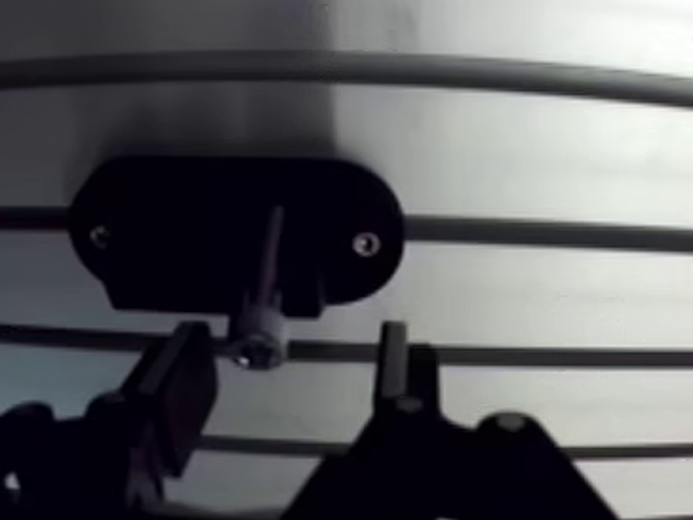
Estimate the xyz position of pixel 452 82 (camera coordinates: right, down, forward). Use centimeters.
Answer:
(2.9, -5.0, 19.9)

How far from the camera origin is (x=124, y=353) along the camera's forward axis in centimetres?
25.7

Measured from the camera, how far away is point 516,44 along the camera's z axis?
0.187 metres

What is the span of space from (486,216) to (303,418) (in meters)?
0.106

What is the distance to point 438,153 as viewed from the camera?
20.7 cm

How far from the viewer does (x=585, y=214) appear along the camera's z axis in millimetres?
213

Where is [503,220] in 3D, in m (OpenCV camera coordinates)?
(0.049, -0.013, 0.224)

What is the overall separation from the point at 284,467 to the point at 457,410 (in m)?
0.075

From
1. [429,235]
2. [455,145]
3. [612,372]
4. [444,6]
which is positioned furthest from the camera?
[612,372]

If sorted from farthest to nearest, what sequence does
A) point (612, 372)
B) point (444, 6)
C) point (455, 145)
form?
point (612, 372) > point (455, 145) > point (444, 6)

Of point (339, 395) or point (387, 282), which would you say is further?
point (339, 395)

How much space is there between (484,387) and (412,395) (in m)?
0.117

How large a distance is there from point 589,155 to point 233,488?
195mm

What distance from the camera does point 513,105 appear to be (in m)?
0.197

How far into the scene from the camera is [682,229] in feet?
0.727

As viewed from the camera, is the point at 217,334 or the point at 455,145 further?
the point at 217,334

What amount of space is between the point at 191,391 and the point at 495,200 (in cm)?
10.6

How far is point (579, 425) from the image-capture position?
263 millimetres

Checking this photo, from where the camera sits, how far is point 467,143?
0.205 m

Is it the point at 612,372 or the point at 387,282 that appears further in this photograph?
the point at 612,372

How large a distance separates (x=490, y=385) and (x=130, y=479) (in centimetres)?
16.8

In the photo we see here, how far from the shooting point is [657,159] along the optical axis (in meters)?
0.202

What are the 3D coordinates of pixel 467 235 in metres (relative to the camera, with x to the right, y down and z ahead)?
(0.038, -0.008, 0.225)
